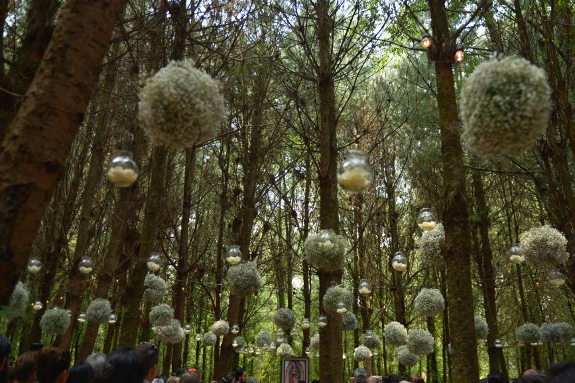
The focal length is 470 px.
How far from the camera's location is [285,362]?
15.6 m

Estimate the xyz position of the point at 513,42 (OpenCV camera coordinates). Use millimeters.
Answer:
(4559, -2993, 9401)

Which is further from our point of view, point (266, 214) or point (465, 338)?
point (266, 214)

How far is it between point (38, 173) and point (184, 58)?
569 centimetres

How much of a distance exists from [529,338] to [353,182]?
11.8 metres

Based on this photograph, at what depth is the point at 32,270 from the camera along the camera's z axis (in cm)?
848

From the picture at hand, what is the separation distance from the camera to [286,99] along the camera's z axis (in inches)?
559

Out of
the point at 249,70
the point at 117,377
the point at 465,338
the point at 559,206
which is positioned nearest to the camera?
the point at 117,377

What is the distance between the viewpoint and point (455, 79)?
1437 centimetres

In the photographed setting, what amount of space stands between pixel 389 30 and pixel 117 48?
538 centimetres

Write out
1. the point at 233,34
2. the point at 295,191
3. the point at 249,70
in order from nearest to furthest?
the point at 233,34 < the point at 249,70 < the point at 295,191

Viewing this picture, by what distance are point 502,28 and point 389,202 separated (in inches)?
344

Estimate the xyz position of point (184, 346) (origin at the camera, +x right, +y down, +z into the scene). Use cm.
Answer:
(-535, 809, 2443)

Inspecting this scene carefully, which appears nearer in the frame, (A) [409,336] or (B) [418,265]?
(A) [409,336]

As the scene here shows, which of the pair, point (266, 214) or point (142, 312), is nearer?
point (266, 214)

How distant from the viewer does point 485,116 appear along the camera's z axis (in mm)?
3459

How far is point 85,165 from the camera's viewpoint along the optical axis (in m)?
15.0

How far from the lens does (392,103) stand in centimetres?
1685

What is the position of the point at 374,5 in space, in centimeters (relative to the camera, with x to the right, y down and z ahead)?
(164, -351, 884)

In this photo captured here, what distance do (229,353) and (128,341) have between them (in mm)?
7659

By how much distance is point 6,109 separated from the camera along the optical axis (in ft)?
16.6

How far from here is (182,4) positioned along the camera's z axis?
7.23 m

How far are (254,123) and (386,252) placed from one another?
8590 millimetres
